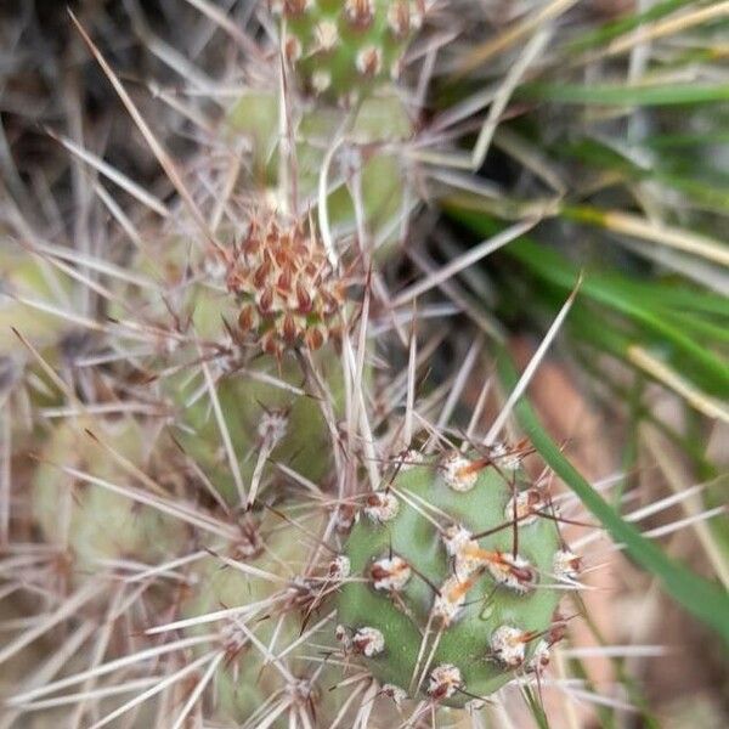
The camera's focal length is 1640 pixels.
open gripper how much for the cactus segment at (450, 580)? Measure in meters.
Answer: About 0.025 m, judging by the image.
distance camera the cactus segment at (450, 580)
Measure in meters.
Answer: 0.167 m or so.
